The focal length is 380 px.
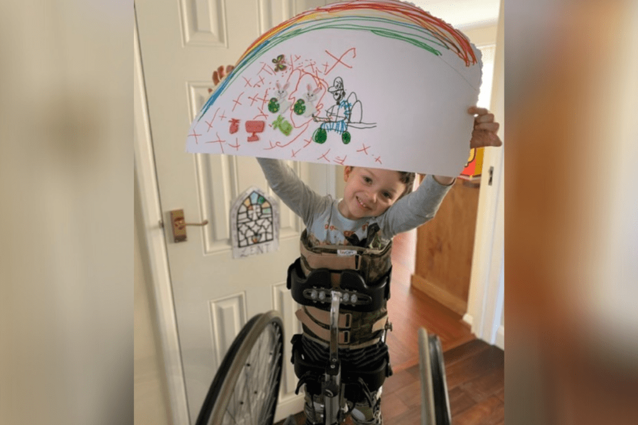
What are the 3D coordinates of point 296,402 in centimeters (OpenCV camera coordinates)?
(-10, 86, 171)

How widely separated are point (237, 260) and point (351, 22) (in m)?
1.09

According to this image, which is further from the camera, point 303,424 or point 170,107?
point 303,424

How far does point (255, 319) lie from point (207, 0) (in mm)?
993

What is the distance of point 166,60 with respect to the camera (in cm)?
116

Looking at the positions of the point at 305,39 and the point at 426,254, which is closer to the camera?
the point at 305,39

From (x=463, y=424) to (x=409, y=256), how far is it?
2.08m

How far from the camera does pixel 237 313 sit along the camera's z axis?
1487 mm

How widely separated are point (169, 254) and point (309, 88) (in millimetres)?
998

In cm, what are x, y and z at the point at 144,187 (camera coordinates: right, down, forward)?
(-56, -8, 121)

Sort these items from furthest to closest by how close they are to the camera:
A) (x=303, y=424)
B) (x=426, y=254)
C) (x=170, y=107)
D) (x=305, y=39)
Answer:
(x=426, y=254) > (x=303, y=424) > (x=170, y=107) > (x=305, y=39)

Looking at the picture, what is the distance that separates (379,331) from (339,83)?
0.57m

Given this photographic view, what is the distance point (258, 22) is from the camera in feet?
4.16

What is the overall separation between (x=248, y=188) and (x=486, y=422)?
4.82 ft

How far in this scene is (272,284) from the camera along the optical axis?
1.53 m

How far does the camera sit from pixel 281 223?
148 centimetres

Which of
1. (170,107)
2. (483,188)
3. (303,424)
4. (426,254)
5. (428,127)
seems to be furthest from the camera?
(426,254)

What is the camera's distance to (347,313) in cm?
77

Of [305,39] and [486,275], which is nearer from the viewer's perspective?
[305,39]

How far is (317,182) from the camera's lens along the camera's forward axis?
1438 millimetres

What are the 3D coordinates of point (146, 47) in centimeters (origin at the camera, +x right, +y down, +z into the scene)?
(-51, -49, 112)

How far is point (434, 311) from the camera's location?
106 inches

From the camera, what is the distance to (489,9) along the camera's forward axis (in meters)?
2.61
